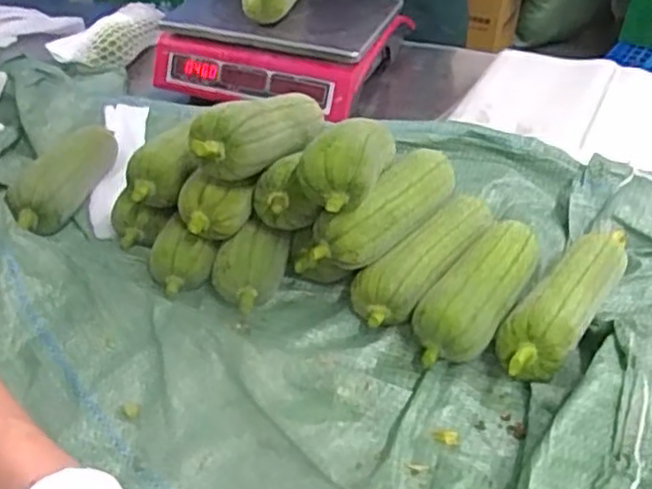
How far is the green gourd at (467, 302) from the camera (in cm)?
65.3
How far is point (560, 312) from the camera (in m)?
0.614
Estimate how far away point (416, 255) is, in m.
0.659
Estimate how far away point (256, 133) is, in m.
0.628
